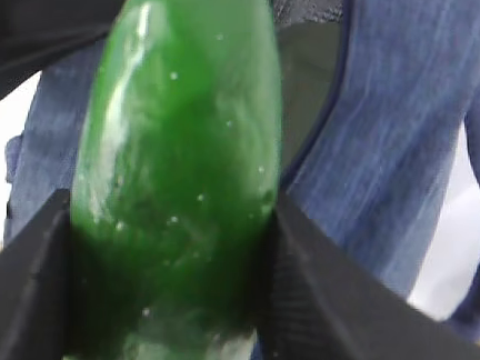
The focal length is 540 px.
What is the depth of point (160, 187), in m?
0.093
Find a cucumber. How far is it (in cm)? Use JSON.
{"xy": [178, 169], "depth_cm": 9.3}
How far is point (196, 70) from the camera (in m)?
0.090
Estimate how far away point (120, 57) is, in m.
0.095
